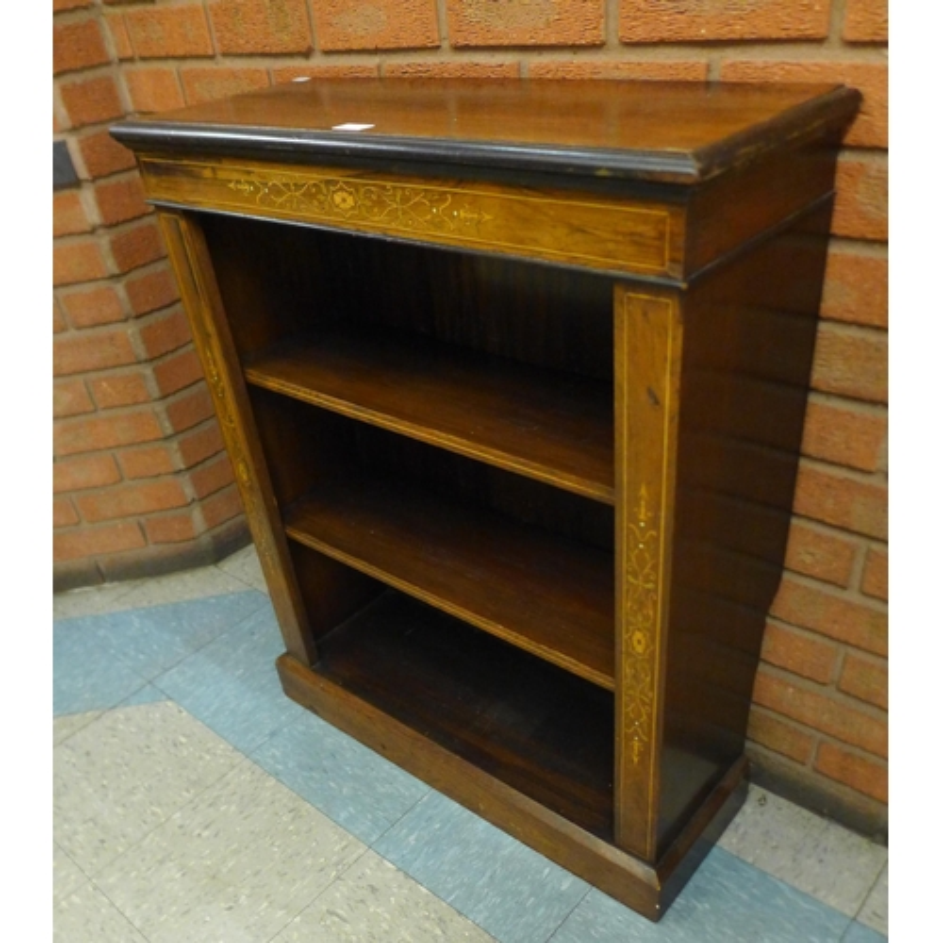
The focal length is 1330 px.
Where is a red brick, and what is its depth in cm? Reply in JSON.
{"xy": [621, 70], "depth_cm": 161.6}
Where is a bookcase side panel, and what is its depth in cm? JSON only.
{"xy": [730, 495], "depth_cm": 158.9}
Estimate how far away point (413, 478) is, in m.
2.189
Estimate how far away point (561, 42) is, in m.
1.647
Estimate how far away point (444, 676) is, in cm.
215.7
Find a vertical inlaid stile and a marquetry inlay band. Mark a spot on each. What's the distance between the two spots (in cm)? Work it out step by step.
Vertical inlaid stile: pixel (642, 547), depth ≈ 151.2 cm
Marquetry inlay band: pixel (429, 212), depth ≈ 146.3 cm
Gap in the image plane ≈ 44.3 cm
Depth gap = 151.2 − 146.3 = 4.9 cm
Total distance = √(gap in the image plane² + depth gap²) = √(44.3² + 4.9²) = 44.6 cm
